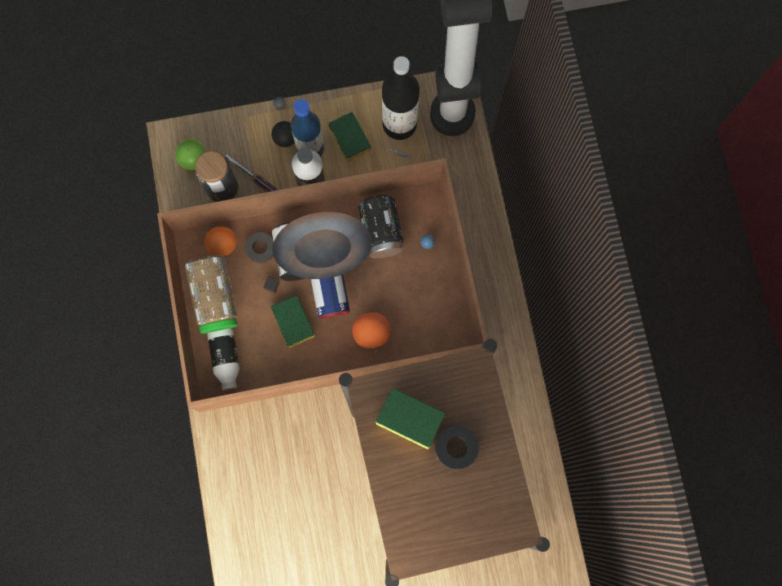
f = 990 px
### Find the depth of the bottle at [400, 101]. I need it in feet. Reply in plain English.
From the viewpoint of this photo, the bottle at [400, 101] is 6.5 feet away.

### What's the range from the camera to the jar at [211, 293] in feet? Reply in plain English.
The estimated depth of the jar at [211, 293] from the camera is 6.4 feet.

### From where this photo was taken, how far away is the spot at pixel [758, 83] in feet? Reply in plain English.
In camera coordinates, the spot at pixel [758, 83] has a depth of 8.8 feet.

### Which is closest to the camera between the spot at pixel [401, 205] and the spot at pixel [161, 300]? Reply in plain English.
Checking the spot at pixel [401, 205] against the spot at pixel [161, 300], the one with less depth is the spot at pixel [401, 205].

### Is the spot at pixel [207, 171] nearer the camera than the spot at pixel [181, 387], or is it the reverse? Reply in plain English.
Looking at the spot at pixel [207, 171] and the spot at pixel [181, 387], the camera sits closer to the spot at pixel [207, 171].

### what is distance between the jar at [211, 293] and the bottle at [400, 101]
I need it in feet. Reply in plain English.
The straight-line distance between the jar at [211, 293] and the bottle at [400, 101] is 1.8 feet.

### How far off is the spot at pixel [766, 67] from whoever took this picture in feet? Reply in plain English.
The distance from the camera to the spot at pixel [766, 67] is 10.0 feet.

### Estimate the true distance between the spot at pixel [306, 92] and the spot at pixel [207, 171]. I need it in feet. Reply in plain English.
The 3D distance between the spot at pixel [306, 92] and the spot at pixel [207, 171] comes to 3.6 feet.

